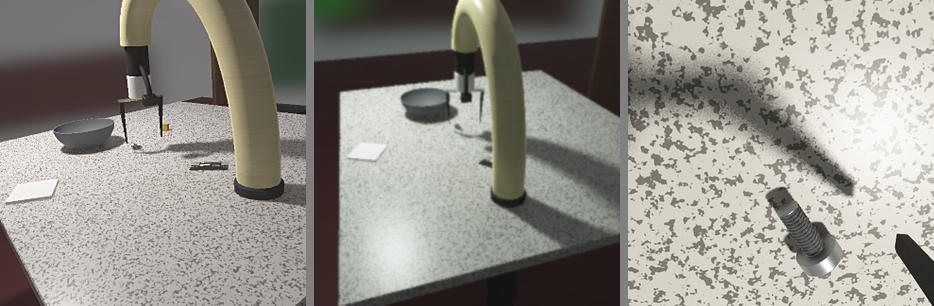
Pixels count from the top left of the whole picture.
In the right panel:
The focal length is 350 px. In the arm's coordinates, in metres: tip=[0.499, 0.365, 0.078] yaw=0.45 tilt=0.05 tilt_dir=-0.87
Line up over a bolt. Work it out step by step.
Bolt: at (811, 244)
Spot straight below the gripper: (754, 203)
Offset right in the image ≈ 0.023 m
Offset up in the image ≈ -0.011 m
Image right, in the arm's axes = (cos(yaw), sin(yaw)) = (cos(0.45), sin(0.45)) = (0.900, 0.435)
Image up, in the arm's axes = (-sin(yaw), cos(yaw)) = (-0.435, 0.900)
Move = offset right * image right + offset up * image up = 0.023 * (0.900, 0.435) + (-0.011) * (-0.435, 0.900) = (0.025, 0.000) m
Goal = tip + move = (0.499, 0.365) + (0.025, 0.000) = (0.524, 0.365) m
Length of the move = sqrt(0.025^2 + 0.000^2) = 0.025 m
Already lined up (within 0.02 m)? 0.025 >= 0.02, so no
